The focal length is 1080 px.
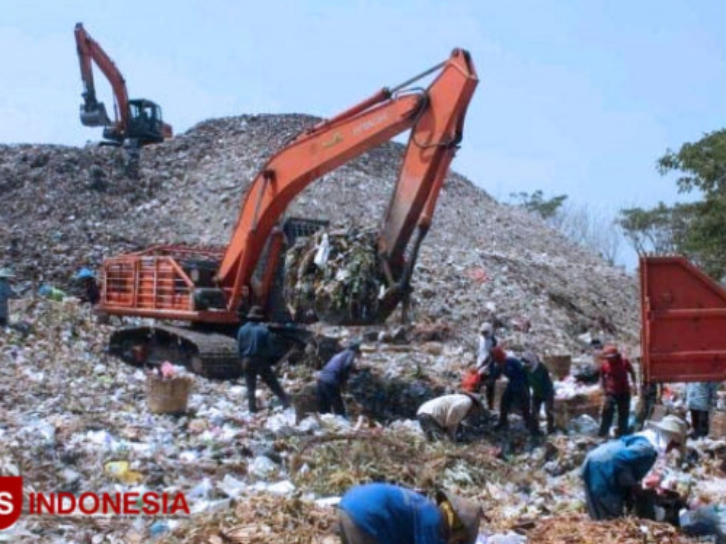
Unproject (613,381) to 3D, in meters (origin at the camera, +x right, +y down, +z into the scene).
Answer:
(2.47, 1.09, 10.64)

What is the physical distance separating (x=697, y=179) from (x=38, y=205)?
16.6 m

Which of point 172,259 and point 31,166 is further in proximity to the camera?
point 31,166

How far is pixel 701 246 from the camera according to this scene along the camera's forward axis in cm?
1828

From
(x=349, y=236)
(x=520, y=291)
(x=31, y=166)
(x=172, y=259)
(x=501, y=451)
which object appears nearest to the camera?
(x=501, y=451)

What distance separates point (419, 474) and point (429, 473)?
0.09m

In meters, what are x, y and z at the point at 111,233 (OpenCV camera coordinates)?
(-5.57, -0.85, 24.04)

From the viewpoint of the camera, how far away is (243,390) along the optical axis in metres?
12.4

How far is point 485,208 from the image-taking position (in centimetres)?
3450

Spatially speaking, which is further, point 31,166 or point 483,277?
point 31,166

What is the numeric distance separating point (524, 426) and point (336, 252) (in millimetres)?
2660

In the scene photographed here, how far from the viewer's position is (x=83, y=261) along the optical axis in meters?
20.4

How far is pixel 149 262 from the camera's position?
14.1m

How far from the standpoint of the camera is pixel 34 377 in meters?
12.2

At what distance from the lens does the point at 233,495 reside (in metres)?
7.50

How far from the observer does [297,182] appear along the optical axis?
40.1 ft

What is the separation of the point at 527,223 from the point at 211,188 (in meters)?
10.3

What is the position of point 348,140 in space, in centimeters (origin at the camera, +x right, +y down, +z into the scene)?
(-16, -141, 1161)

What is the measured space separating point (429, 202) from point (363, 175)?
22.1 meters

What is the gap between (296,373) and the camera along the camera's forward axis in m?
13.1

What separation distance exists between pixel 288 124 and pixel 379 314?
85.6 ft

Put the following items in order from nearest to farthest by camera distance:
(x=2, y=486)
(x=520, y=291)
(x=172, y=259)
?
1. (x=2, y=486)
2. (x=172, y=259)
3. (x=520, y=291)

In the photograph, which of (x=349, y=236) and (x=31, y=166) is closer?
(x=349, y=236)
